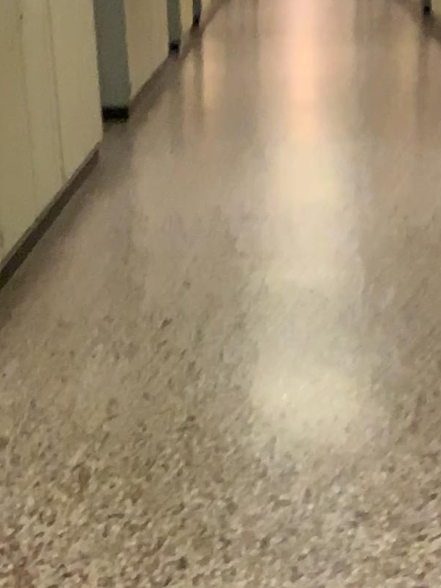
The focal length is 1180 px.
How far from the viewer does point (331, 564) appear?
2603 mm

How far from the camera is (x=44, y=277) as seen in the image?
15.6 ft

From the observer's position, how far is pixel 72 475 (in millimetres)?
3066

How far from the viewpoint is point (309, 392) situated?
3.57m

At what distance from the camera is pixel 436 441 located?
3194 millimetres

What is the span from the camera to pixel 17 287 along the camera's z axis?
15.2 ft

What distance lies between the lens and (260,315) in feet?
13.9

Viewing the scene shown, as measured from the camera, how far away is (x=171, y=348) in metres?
3.95

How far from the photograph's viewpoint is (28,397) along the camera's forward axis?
3.59 m
